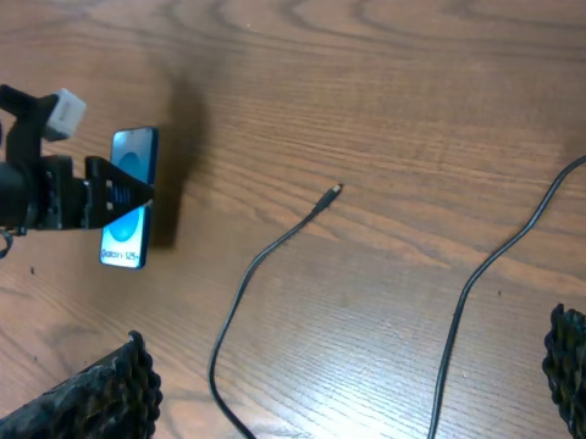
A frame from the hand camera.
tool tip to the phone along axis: 35.5 cm
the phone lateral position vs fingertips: Left: 22.3 cm
